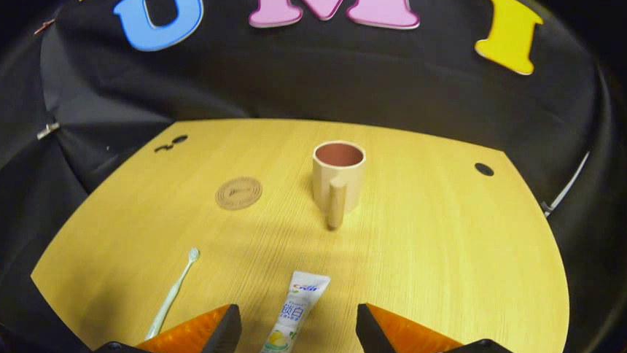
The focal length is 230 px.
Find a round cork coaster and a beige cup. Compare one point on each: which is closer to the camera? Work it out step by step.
Round cork coaster: pixel (239, 192), depth ~ 43.5 cm
Beige cup: pixel (340, 157), depth ~ 37.3 cm
Depths: 37.3 < 43.5
Closer: beige cup
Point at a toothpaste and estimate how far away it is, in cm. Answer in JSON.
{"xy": [307, 284], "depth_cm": 26.4}
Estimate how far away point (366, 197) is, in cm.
40.0
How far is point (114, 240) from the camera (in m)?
0.356
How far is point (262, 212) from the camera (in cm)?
39.0
